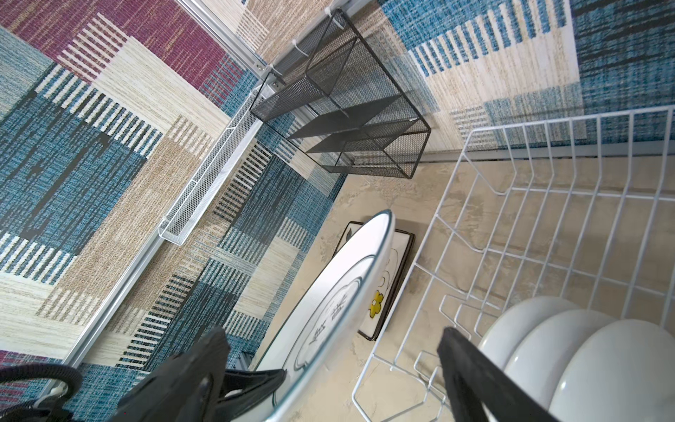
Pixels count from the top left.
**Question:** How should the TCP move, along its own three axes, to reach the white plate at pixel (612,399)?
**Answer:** 19.0 cm right, 9.3 cm down and 2.5 cm forward

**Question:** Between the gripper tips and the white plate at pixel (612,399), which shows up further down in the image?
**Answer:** the white plate at pixel (612,399)

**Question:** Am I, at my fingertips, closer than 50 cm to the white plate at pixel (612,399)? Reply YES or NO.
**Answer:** YES

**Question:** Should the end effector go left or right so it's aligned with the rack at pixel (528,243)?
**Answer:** right

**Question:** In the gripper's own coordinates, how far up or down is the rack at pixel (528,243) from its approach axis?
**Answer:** 12.5 cm down

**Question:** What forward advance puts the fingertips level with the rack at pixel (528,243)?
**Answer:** 24.1 cm

